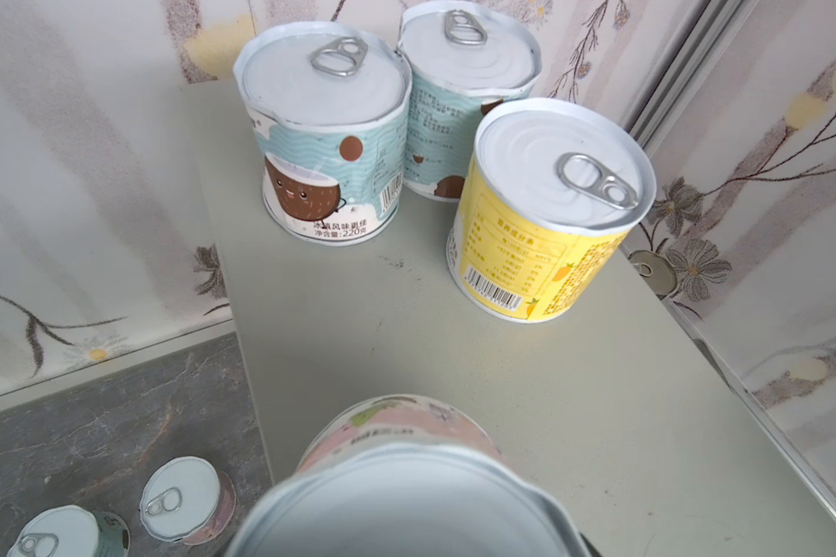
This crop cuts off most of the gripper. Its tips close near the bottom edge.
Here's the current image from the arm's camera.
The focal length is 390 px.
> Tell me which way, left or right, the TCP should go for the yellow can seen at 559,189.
right
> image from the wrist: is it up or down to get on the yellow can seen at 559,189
up
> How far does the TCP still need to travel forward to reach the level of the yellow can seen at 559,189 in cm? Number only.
9.8
